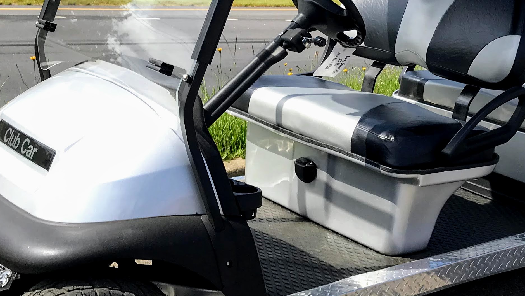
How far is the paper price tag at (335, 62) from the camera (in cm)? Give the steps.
Endpoints: (312, 75), (352, 48)
Actual span ≈ 17.5 cm
Span in pixels = sqrt((352 - 312)^2 + (75 - 48)^2) = 48 px
Focal length ≈ 670 px
Depth = focal length * actual span / span in pixels = 670 * 17.5 / 48 = 244.3 cm
